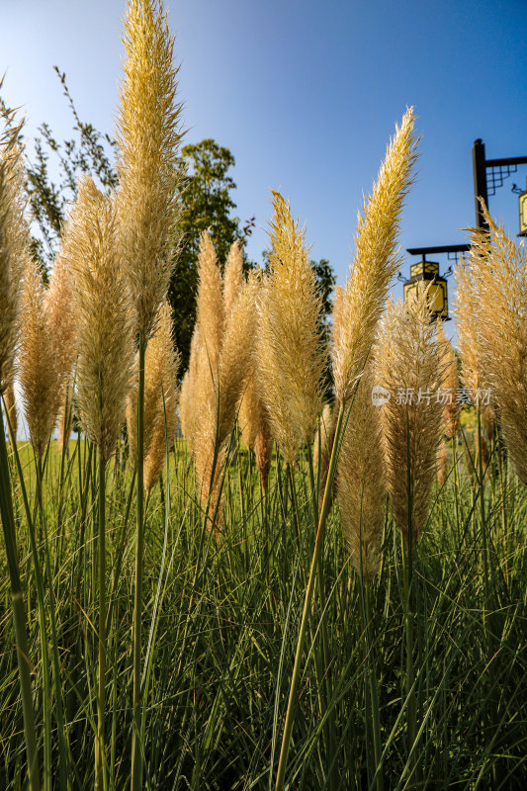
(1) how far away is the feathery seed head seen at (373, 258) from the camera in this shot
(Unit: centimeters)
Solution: about 96.0 centimeters
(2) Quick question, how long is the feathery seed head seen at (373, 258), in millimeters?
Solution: about 474 millimeters
